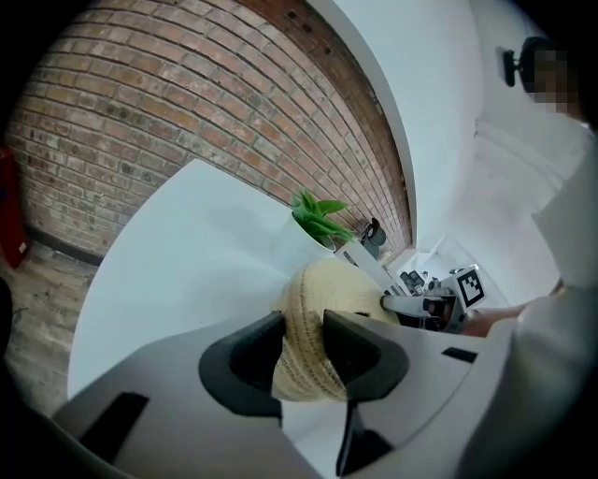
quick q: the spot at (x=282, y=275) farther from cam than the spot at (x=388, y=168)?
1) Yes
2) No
2) No
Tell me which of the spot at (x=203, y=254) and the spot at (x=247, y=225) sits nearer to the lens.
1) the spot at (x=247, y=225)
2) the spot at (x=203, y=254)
2) the spot at (x=203, y=254)
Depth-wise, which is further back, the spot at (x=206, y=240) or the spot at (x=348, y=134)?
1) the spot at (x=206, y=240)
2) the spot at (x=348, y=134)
2) the spot at (x=348, y=134)
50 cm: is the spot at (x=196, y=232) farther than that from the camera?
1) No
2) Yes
1) No
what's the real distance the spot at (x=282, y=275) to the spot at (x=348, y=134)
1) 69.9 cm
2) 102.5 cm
1) 69.9 cm
